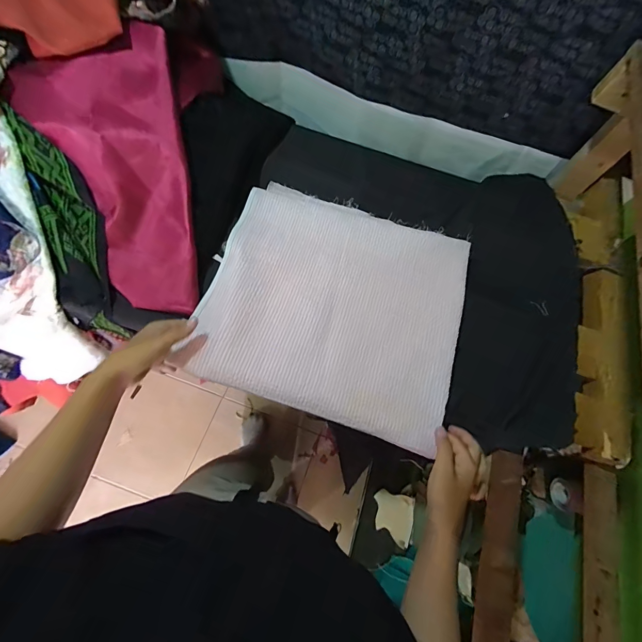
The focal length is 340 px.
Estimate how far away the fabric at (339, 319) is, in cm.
52.7
